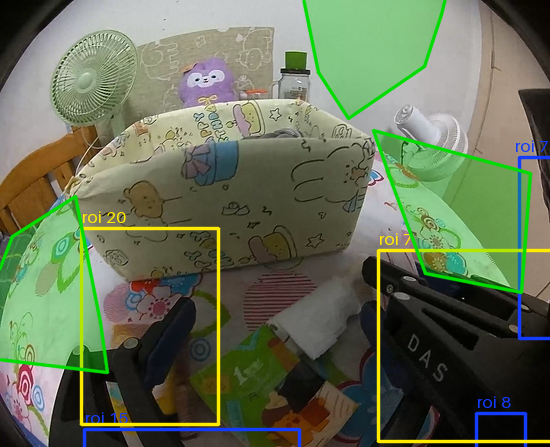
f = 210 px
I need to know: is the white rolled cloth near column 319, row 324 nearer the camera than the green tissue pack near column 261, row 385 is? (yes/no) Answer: No.
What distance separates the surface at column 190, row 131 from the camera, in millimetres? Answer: 197mm.
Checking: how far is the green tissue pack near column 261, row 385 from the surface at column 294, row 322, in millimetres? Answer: 41mm.
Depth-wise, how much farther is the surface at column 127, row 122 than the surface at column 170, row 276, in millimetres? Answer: 281mm.
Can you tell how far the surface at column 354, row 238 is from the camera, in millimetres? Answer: 185mm.
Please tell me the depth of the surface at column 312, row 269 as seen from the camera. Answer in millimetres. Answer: 161mm.
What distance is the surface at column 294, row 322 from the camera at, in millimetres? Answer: 112mm.
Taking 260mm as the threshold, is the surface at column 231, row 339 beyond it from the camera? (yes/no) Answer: No.
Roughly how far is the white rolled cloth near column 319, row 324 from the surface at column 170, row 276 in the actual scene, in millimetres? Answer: 119mm.
